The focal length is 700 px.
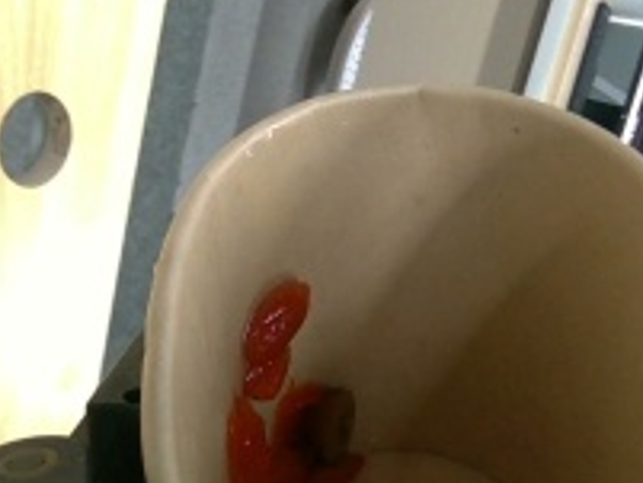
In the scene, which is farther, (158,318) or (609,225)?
(609,225)

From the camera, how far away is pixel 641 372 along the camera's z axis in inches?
3.59

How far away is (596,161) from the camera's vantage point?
9.4cm

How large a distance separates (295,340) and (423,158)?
0.123 ft

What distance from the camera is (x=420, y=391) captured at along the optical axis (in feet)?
0.467

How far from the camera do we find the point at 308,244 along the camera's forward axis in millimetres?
108

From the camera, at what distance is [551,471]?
122 millimetres

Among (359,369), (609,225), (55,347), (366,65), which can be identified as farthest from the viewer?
(366,65)

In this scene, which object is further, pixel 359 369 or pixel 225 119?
pixel 225 119

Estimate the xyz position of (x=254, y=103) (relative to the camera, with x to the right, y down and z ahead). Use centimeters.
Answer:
(-16.4, -34.0, 176.7)

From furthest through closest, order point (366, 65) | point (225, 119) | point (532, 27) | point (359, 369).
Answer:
1. point (225, 119)
2. point (366, 65)
3. point (532, 27)
4. point (359, 369)

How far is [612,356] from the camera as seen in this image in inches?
3.84

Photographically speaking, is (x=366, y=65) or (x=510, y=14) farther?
(x=366, y=65)

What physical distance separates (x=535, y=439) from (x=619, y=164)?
0.058 m

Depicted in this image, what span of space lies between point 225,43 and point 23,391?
1288 mm

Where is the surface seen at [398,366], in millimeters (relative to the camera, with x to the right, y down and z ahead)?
(16, 25, 138)

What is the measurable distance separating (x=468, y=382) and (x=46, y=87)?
0.304 m

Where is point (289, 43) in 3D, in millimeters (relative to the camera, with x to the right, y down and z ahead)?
(-79, -509, 1836)

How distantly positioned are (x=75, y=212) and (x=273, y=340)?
332 mm

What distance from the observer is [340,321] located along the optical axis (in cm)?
12.5

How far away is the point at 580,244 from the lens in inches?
3.99

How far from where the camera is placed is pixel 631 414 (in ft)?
0.304

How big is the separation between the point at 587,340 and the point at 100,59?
1.162 ft
